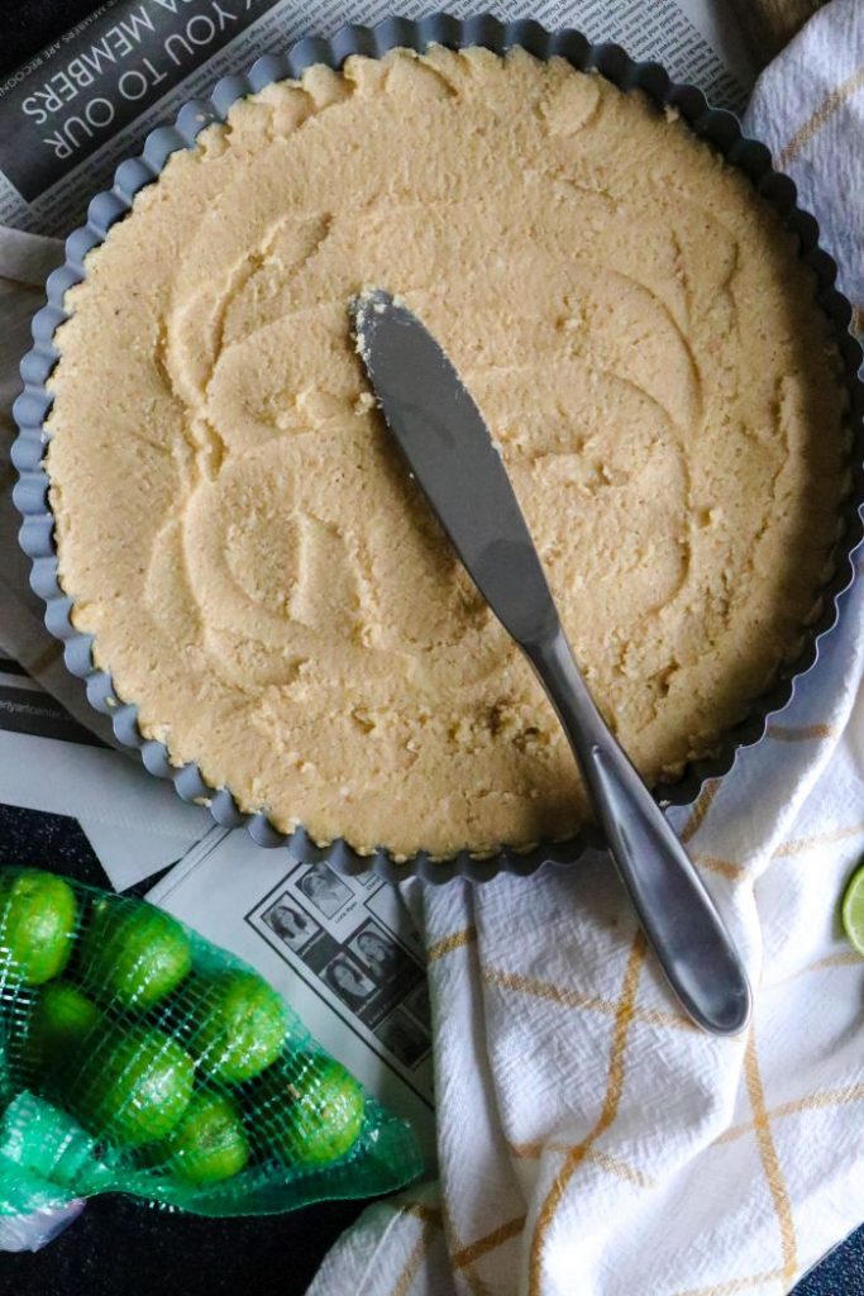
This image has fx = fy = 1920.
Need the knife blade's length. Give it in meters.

~0.114 m.

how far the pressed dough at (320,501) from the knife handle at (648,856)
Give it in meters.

~0.142 m.

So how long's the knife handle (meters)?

~0.126 m.

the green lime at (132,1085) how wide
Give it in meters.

~0.037 m.

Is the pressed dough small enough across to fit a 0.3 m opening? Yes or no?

Yes.

